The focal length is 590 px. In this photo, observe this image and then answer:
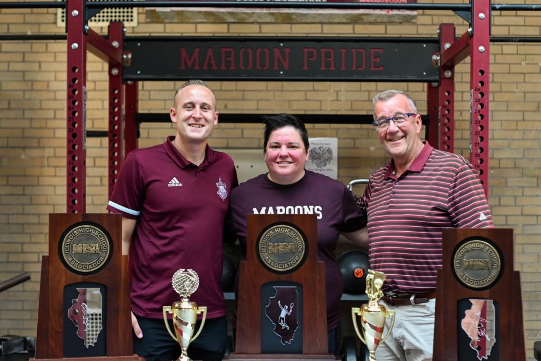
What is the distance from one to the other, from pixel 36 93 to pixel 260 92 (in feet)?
6.17

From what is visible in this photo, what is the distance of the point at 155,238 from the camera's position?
242 centimetres

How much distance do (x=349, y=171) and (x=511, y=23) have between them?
1.85m

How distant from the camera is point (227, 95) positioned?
5.02 m

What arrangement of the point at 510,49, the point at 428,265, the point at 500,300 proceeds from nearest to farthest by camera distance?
1. the point at 500,300
2. the point at 428,265
3. the point at 510,49

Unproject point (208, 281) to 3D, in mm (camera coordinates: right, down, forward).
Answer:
(-253, 408, 2410)

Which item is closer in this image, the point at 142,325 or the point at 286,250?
the point at 286,250

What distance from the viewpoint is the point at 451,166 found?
7.70 feet

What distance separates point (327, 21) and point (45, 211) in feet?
9.36

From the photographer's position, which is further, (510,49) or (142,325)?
(510,49)

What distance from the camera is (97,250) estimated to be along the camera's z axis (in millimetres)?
1905

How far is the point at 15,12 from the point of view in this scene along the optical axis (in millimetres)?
5072

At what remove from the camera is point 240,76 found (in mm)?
3363

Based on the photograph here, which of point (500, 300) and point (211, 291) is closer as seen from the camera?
point (500, 300)

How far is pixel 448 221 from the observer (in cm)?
230

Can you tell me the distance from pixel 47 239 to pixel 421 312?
3.57 meters

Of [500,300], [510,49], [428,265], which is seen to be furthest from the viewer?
[510,49]

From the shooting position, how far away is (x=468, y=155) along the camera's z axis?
497cm

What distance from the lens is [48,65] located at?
5.06m

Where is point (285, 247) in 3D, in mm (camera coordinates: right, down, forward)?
(47, 216, 1902)

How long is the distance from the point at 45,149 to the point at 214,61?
7.73ft

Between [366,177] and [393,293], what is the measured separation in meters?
2.65

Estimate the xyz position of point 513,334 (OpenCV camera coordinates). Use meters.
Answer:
(0.72, 0.46, 1.73)
